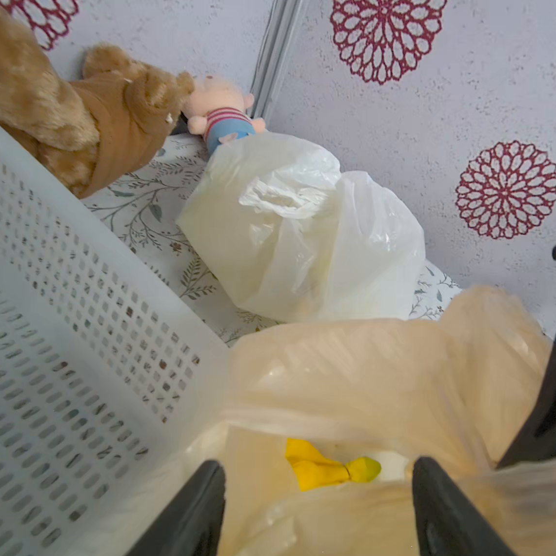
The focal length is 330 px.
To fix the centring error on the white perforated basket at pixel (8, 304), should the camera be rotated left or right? left
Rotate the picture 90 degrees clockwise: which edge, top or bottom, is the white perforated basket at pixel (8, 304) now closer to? top
